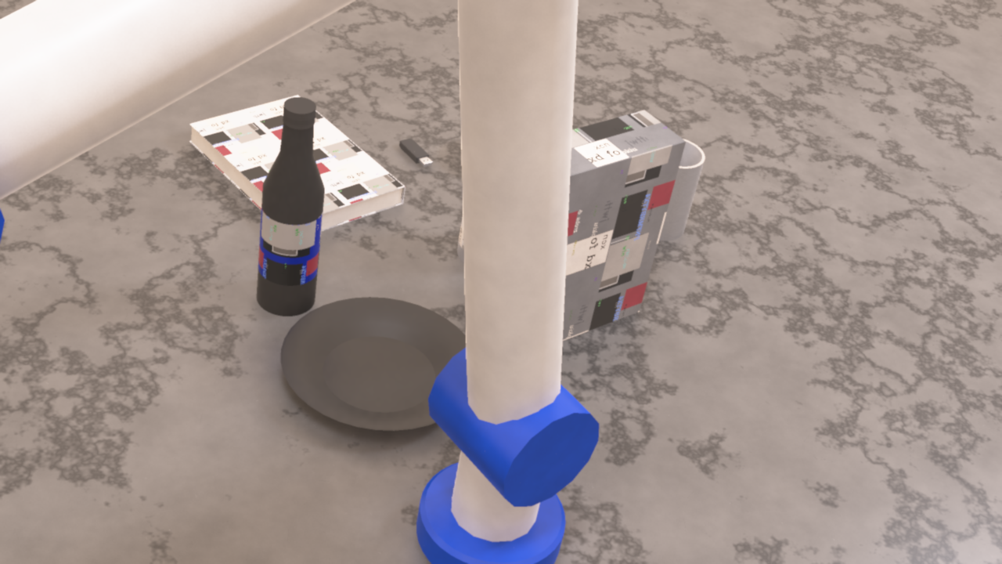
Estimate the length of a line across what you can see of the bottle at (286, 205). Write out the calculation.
True size ≈ 5.8 cm
Edges: (261, 204), (322, 208)
Size in pixels = √((322 - 261)² + (208 - 204)²) = 61 px
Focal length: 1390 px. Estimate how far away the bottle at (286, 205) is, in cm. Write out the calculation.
Depth = focal length × true size / size in pixels = 1390 × 5.8 / 61 = 132.2 cm
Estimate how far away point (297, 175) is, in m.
1.32
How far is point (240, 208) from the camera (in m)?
1.54
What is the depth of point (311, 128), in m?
1.30
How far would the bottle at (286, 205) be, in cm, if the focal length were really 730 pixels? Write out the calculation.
Depth = focal length × true size / size in pixels = 730 × 5.8 / 61 = 69.4 cm
